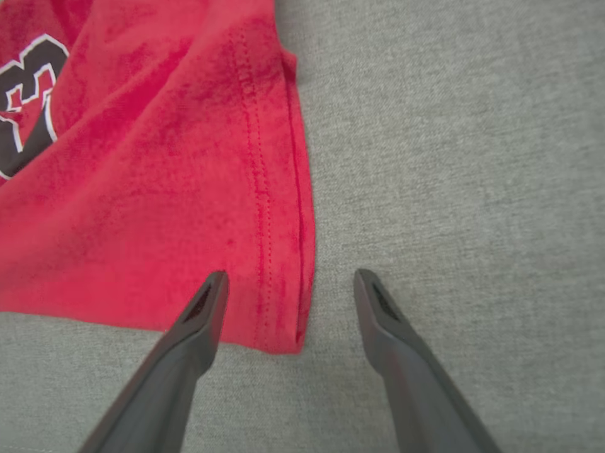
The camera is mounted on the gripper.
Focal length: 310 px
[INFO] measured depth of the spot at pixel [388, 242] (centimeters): 10.5
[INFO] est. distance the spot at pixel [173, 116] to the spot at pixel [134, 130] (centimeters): 1.9
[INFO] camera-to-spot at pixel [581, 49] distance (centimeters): 10.0
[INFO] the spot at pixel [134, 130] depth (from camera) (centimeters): 12.6
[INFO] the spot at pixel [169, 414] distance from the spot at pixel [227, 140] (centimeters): 9.6
